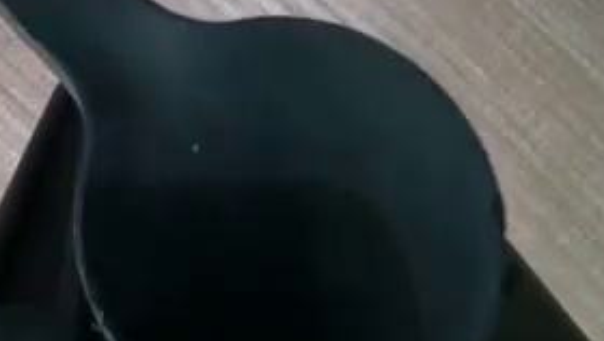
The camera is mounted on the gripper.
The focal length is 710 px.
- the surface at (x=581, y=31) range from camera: 22.4 centimeters
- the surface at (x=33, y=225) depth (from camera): 8.4 centimeters
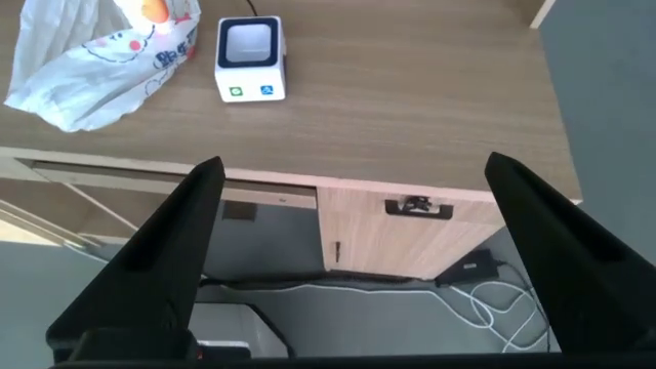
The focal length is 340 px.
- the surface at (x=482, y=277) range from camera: 112.0 centimeters
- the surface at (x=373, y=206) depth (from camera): 56.9 centimeters
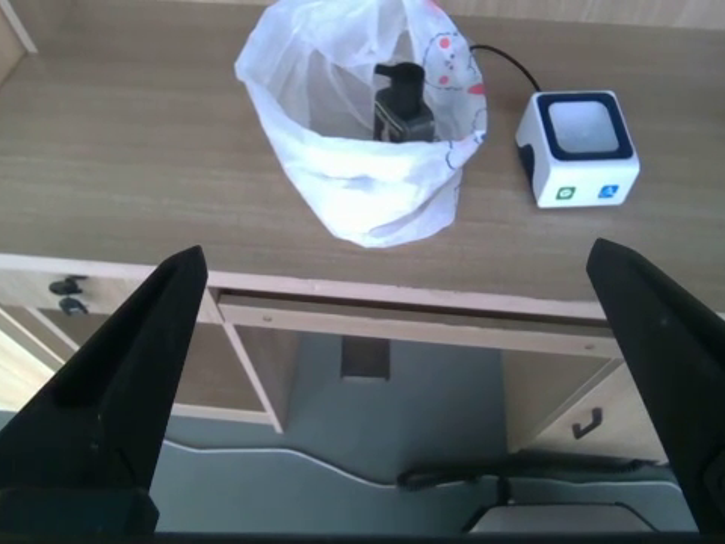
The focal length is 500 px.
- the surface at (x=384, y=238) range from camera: 47.9 centimeters
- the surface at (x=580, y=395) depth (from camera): 75.2 centimeters
